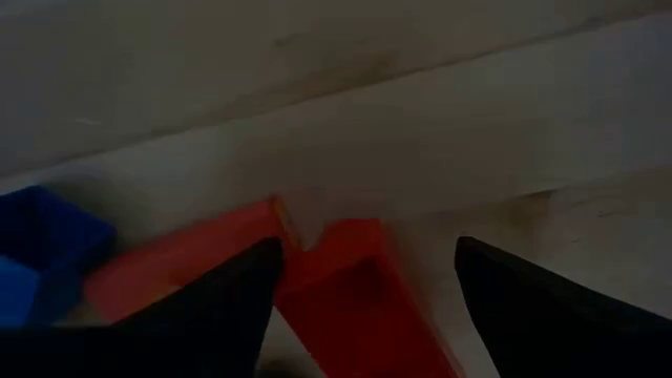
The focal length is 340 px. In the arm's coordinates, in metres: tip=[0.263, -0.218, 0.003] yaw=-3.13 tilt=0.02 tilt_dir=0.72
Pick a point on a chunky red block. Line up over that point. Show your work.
Chunky red block: pixel (343, 300)
Spot straight below the gripper: (369, 251)
Gap right in the picture ~ -0.008 m
Gap up in the picture ~ -0.007 m
Picture right, in the arm's axes = (cos(yaw), sin(yaw)) = (cos(-3.13), sin(-3.13)) = (-1.000, -0.012)
Picture up, in the arm's axes = (-sin(yaw), cos(yaw)) = (0.012, -1.000)
Move = gap right * picture right + gap up * picture up = -0.008 * (-1.000, -0.012) + (-0.007) * (0.012, -1.000) = (0.008, 0.007) m
Goal = tip + move = (0.263, -0.218) + (0.008, 0.007) = (0.271, -0.211) m
Distance to move = sqrt(0.008**2 + 0.007**2) = 0.011 m
Lined up to begin with (within 0.02 m)? 0.011 < 0.02, so yes
